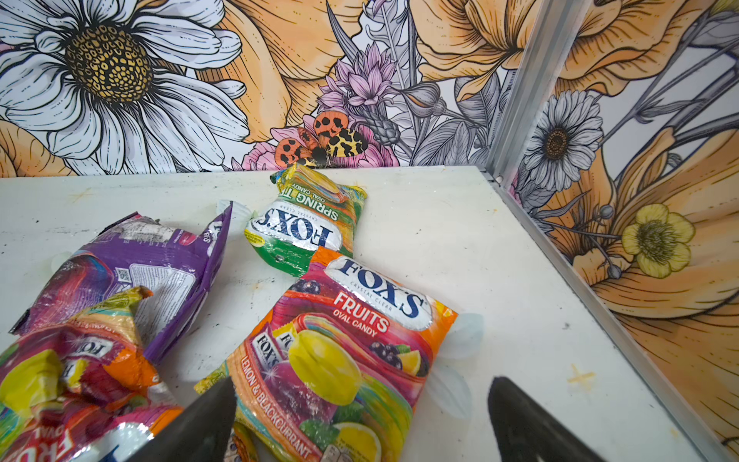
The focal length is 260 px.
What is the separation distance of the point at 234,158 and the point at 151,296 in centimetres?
30.0

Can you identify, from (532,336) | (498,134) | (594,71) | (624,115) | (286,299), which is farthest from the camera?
(498,134)

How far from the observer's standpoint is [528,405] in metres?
0.07

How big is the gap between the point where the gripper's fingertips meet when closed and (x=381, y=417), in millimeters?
76

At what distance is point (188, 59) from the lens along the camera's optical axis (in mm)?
334

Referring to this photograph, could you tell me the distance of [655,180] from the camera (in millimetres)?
249

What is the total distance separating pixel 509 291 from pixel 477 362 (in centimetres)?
8.5

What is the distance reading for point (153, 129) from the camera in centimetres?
38.4

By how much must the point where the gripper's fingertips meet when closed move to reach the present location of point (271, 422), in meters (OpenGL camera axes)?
(-0.051, -0.046, -0.055)

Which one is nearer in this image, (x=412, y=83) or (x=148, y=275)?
(x=148, y=275)

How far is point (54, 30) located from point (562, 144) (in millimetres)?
643

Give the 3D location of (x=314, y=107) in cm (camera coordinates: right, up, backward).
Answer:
(-7.2, 19.1, -38.6)

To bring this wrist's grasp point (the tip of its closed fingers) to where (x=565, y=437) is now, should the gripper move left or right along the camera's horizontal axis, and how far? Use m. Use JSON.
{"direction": "right", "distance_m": 0.052}

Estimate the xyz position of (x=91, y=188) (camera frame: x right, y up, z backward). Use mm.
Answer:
(-382, 76, -364)

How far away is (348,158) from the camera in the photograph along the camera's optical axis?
443 mm

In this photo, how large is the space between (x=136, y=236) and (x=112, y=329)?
82 mm

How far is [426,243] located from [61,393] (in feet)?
0.97

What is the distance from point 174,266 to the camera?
205mm

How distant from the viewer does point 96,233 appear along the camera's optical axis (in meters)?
0.30

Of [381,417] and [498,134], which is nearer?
[381,417]

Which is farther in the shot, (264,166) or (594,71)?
(264,166)

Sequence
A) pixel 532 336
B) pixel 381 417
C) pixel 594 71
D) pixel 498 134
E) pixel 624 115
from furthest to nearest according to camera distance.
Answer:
1. pixel 498 134
2. pixel 594 71
3. pixel 624 115
4. pixel 532 336
5. pixel 381 417

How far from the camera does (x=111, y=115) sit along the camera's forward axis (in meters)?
0.37

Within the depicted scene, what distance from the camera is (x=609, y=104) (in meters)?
0.29

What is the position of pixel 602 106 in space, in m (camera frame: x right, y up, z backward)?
(0.274, 0.148, -0.294)

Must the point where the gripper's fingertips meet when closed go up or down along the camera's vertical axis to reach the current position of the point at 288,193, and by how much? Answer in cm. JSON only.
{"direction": "up", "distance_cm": 9.7}

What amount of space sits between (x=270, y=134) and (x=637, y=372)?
1.592 ft
